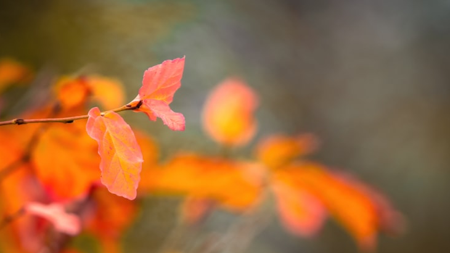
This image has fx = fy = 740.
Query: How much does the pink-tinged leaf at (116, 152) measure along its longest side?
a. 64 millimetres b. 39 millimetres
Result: b
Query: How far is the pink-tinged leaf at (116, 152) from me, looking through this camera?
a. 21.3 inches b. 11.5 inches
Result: b
